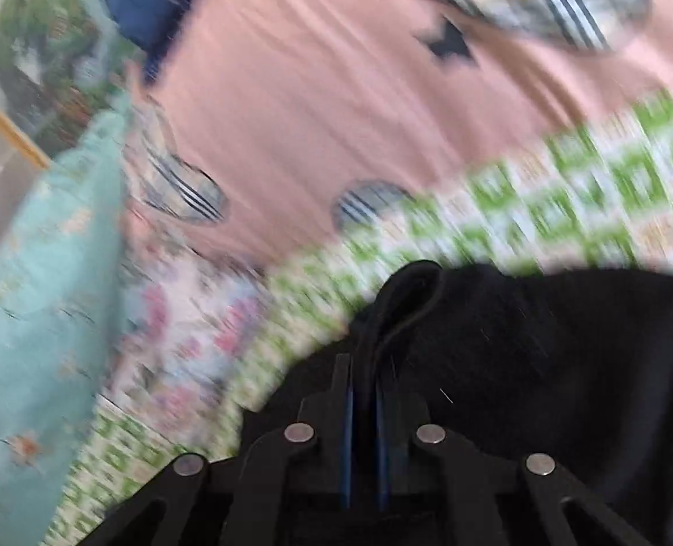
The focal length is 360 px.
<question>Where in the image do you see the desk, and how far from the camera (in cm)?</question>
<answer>Not visible.</answer>
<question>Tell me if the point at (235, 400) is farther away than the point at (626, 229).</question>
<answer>Yes.</answer>
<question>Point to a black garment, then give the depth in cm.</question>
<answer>(565, 372), 18.4 centimetres</answer>
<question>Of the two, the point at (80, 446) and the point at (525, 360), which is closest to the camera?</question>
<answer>The point at (525, 360).</answer>
